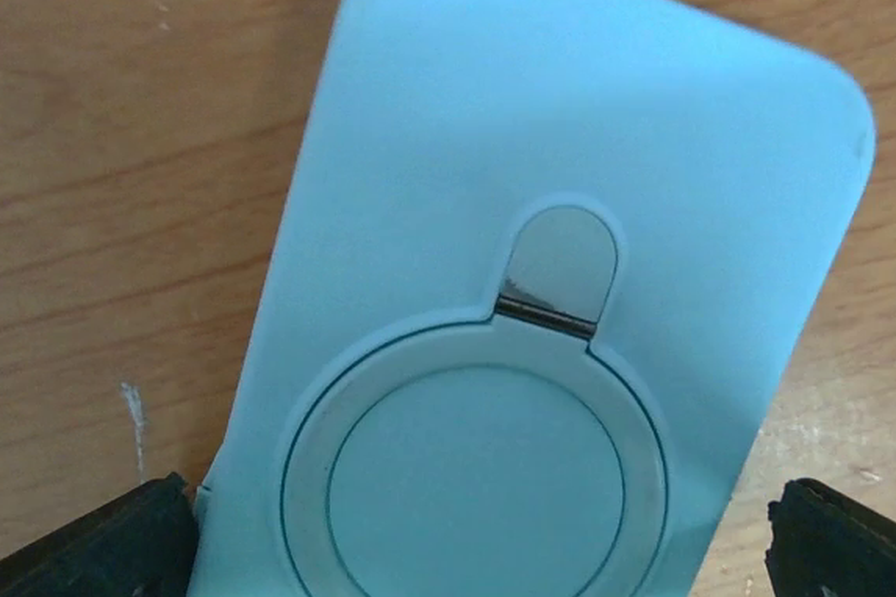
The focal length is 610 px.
Query: teleop check: sideways distance from claw to the light blue case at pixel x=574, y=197?
Result: Right: 1.2 cm
Query: Report the distance the light blue case lies ahead of the fingertips along the gripper's heading.
Result: About 0.7 cm
